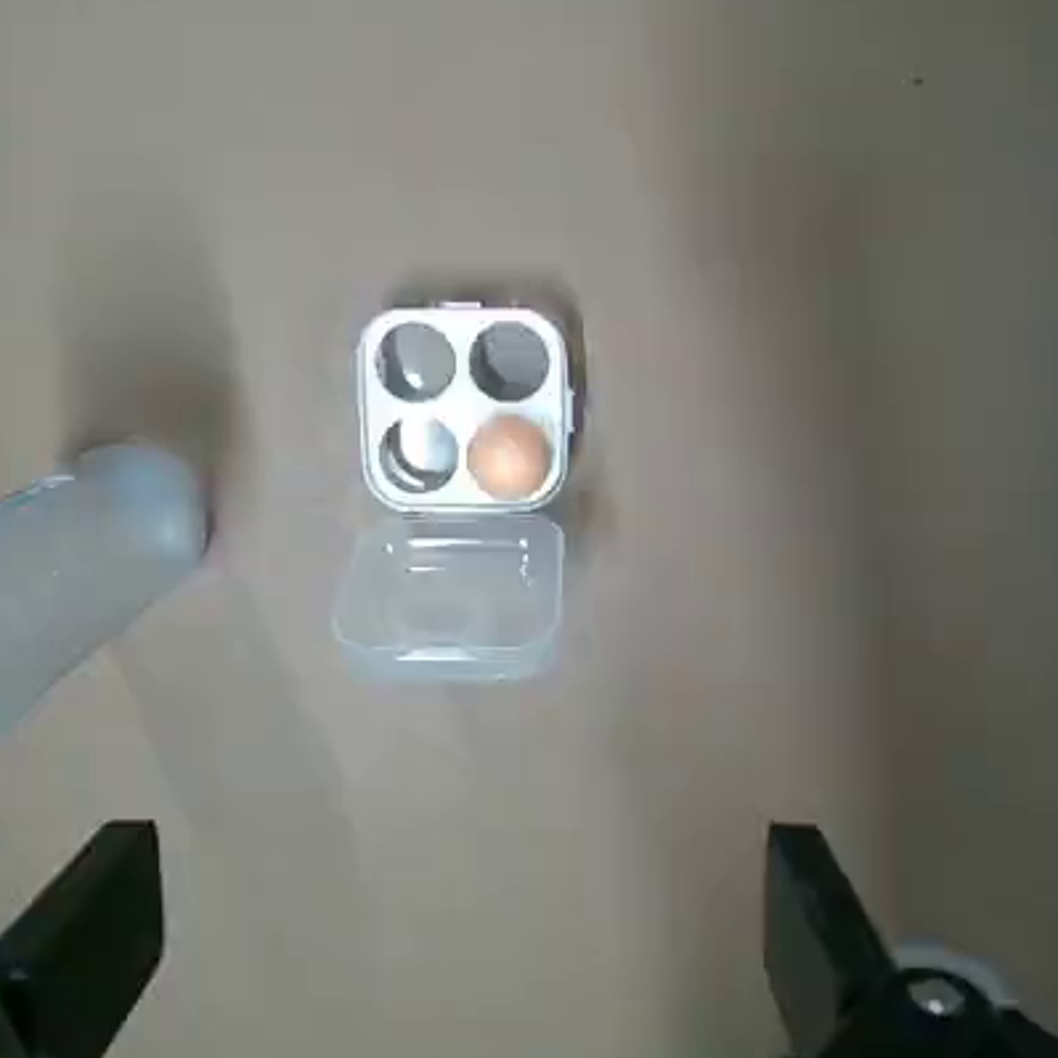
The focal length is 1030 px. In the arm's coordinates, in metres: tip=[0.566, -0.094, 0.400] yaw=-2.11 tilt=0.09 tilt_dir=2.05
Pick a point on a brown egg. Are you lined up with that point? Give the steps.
Brown egg: pixel (510, 449)
Where the gripper would land: (556, 456)
Error right in the image ≈ -0.022 m
Error up in the image ≈ 0.006 m
Image right, in the arm's axes = (cos(yaw), sin(yaw)) = (cos(-2.11), sin(-2.11)) = (-0.513, -0.858)
Image up, in the arm's axes = (-sin(yaw), cos(yaw)) = (0.858, -0.513)
Move = error right × image right + error up × image up = -0.022 × (-0.513, -0.858) + 0.006 × (0.858, -0.513) = (0.016, 0.016) m
New position = tip + move = (0.566, -0.094) + (0.016, 0.016) = (0.582, -0.078) m
Distance to move = √(0.016² + 0.016²) = 0.023 m
Lined up (within 0.02 m)? 0.023 ≥ 0.02, so no
